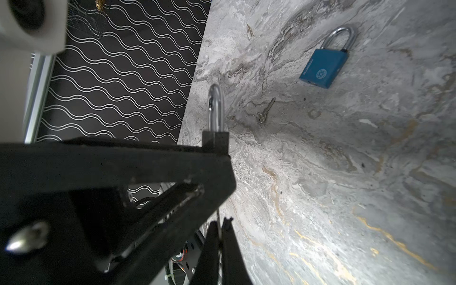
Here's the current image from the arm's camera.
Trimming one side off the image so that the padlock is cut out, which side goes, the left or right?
Right
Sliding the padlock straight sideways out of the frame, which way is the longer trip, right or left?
Left
